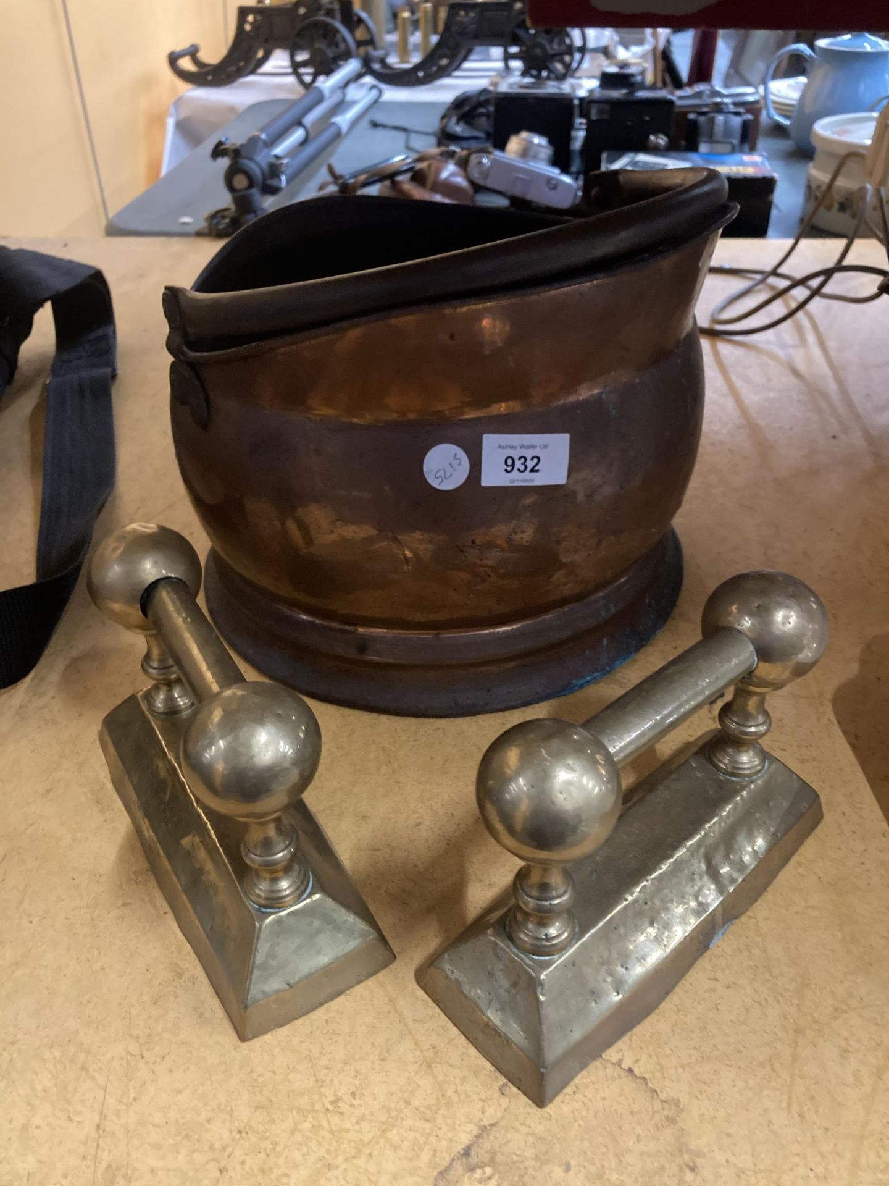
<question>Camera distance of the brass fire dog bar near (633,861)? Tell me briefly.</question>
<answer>It's about 751 mm away.</answer>
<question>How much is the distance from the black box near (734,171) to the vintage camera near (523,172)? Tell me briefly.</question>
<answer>Roughly 335 mm in a straight line.</answer>
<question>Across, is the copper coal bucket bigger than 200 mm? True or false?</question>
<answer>True</answer>
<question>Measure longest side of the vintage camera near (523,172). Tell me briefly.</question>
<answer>I'd put the vintage camera near (523,172) at 116 mm.</answer>
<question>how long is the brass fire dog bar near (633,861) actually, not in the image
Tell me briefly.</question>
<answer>I'd guess 298 mm.</answer>
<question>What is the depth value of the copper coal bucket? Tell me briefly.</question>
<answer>About 767 mm.</answer>
